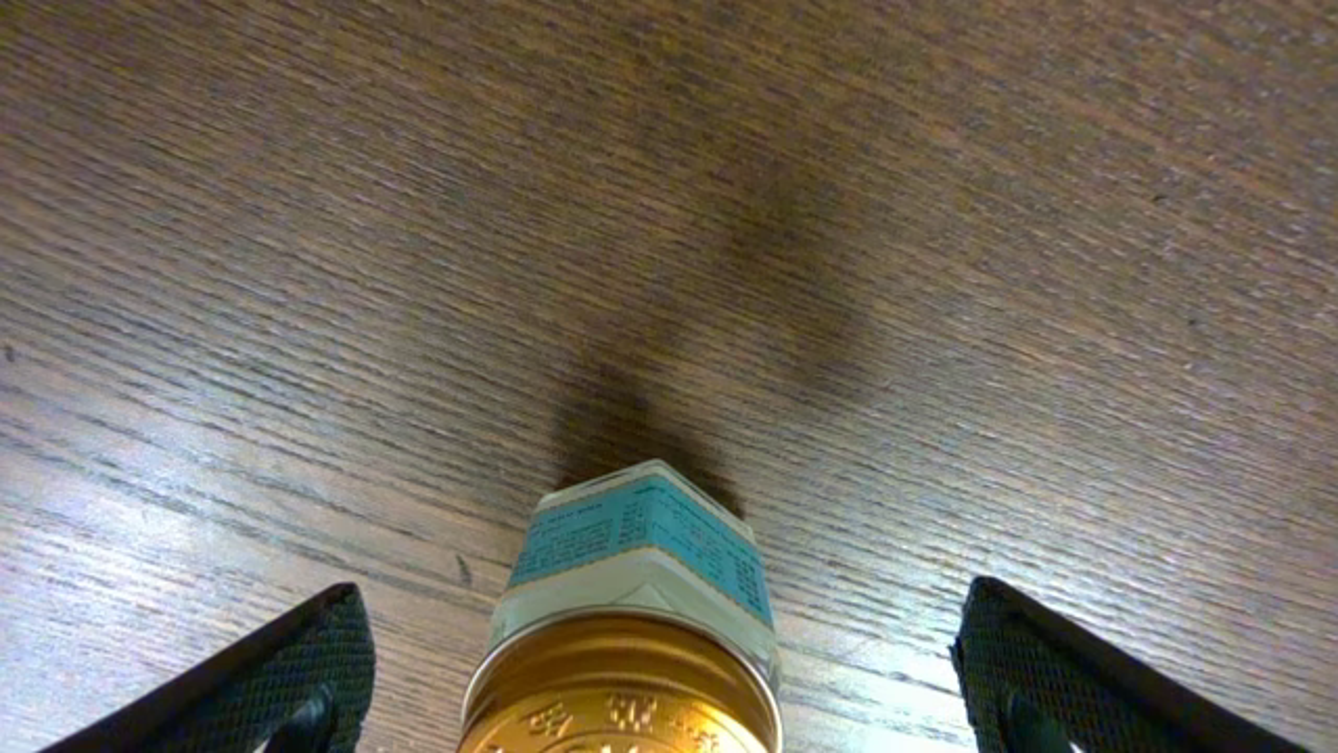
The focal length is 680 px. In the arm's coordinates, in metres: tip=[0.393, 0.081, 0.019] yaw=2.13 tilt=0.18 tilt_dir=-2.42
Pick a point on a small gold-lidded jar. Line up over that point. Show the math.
Small gold-lidded jar: at (626, 680)
Spot straight below the gripper: (664, 617)
Error right in the image ≈ -0.003 m
Error up in the image ≈ 0.007 m, ignoring height (the point only appears below the landing spot because of the viewpoint)
Image right, in the arm's axes = (cos(yaw), sin(yaw)) = (cos(2.13), sin(2.13)) = (-0.531, 0.848)
Image up, in the arm's axes = (-sin(yaw), cos(yaw)) = (-0.848, -0.531)
Move = error right * image right + error up * image up = -0.003 * (-0.531, 0.848) + 0.007 * (-0.848, -0.531) = (-0.004, -0.006) m
Target = tip + move = (0.393, 0.081) + (-0.004, -0.006) = (0.389, 0.075) m
Length of the move = sqrt((-0.004)^2 + (-0.006)^2) = 0.007 m
Lined up before moving (within 0.02 m)? 0.007 < 0.02, so yes
